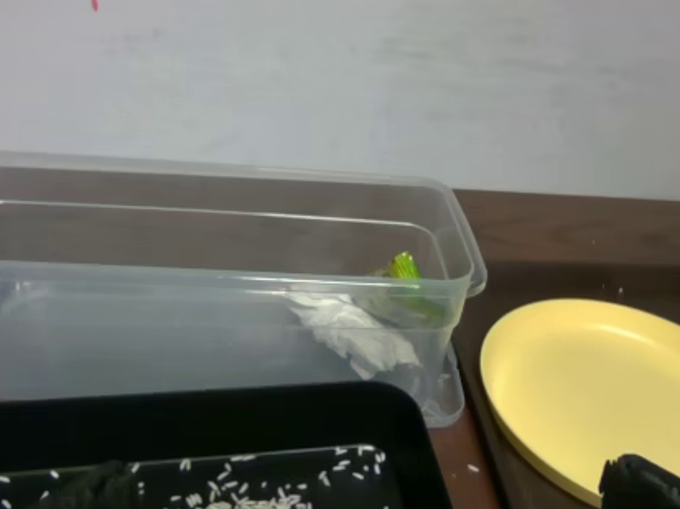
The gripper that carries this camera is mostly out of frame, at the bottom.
1. How much left-right adjustment before the fingers are lined up with the pale yellow plate at column 611, row 386? Round it.
0.16 m to the right
2. Could you estimate how far the pale yellow plate at column 611, row 386 is from the camera? Round it.
0.35 m
